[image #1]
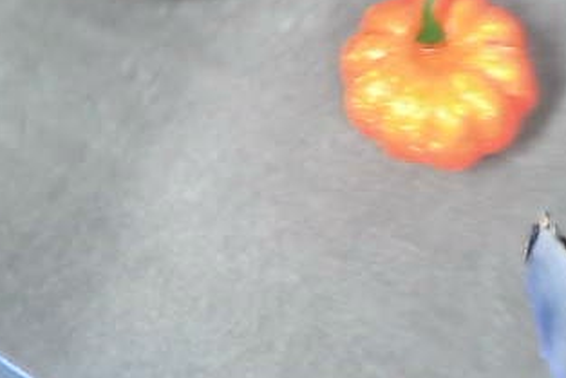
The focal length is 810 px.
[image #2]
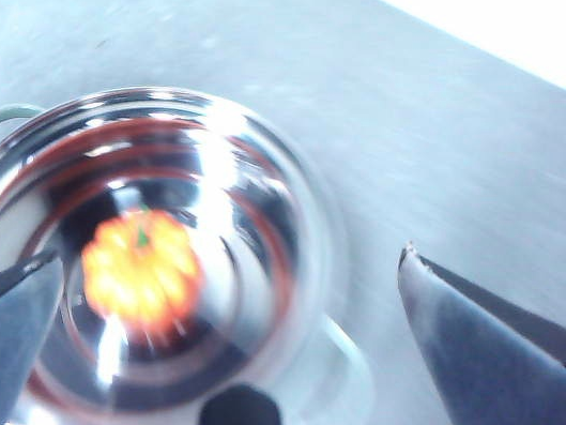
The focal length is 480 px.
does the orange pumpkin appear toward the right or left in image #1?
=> right
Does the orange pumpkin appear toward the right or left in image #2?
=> left
